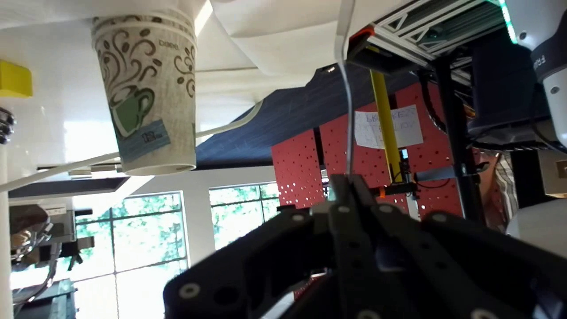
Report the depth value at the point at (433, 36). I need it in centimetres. 55.4
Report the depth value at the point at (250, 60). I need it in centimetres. 40.1
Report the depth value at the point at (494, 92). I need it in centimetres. 55.3
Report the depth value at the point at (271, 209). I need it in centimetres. 698.6
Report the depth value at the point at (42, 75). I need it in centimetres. 36.2
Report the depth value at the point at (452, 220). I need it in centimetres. 11.9
